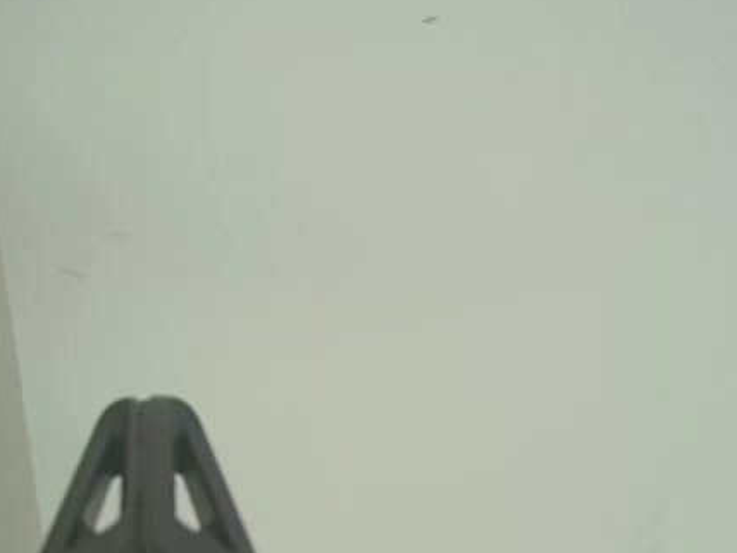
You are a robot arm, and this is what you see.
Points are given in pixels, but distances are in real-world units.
[INFO] distance between pixel [495, 522] and pixel [703, 18]: 362 millimeters.
[INFO] farther one between pixel [495, 522] and pixel [679, 109]: Pixel [495, 522].
[INFO] closer: pixel [612, 350] or pixel [55, 23]: Pixel [55, 23].
[INFO] depth at pixel [250, 328]: 619 millimeters.
[INFO] pixel [111, 317] range from camera: 618 millimeters.
[INFO] depth reading for pixel [703, 18]: 556 millimeters.
